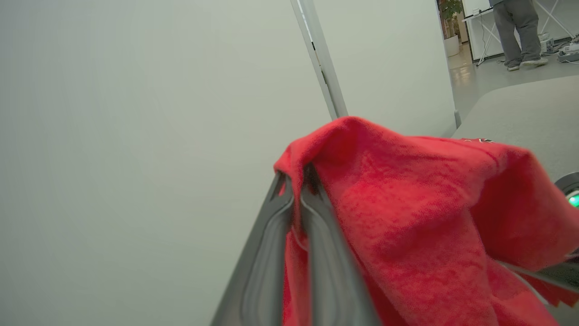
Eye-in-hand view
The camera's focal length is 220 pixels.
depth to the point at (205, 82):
48.6 cm
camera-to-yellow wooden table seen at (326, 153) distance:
Not in this picture
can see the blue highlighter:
No
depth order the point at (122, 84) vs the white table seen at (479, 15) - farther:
The white table seen at (479, 15)
